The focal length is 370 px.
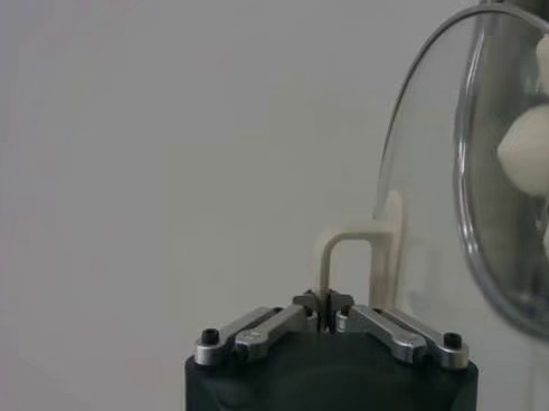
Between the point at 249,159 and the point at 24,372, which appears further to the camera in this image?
the point at 24,372

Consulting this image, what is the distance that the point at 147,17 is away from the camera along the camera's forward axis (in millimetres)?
580

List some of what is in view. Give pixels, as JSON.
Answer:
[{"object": "lid", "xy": [485, 200]}]

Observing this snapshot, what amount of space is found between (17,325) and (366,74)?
0.694m

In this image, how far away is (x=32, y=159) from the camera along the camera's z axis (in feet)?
2.031

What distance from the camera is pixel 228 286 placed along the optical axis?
608mm

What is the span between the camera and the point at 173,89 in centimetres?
58.3

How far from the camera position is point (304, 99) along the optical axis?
22.42 inches

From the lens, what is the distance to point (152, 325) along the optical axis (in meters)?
0.617

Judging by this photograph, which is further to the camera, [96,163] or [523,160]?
[96,163]

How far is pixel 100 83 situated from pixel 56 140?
0.379ft

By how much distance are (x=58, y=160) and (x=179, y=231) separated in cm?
22.5

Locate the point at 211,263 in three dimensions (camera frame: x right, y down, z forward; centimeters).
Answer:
(-10.0, 9.3, 60.8)

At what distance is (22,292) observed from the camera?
638mm

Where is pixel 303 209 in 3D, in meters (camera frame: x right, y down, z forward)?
(0.048, 0.006, 0.584)

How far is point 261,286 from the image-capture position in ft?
1.969

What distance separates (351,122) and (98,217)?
432 millimetres

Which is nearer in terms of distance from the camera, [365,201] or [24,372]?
[365,201]
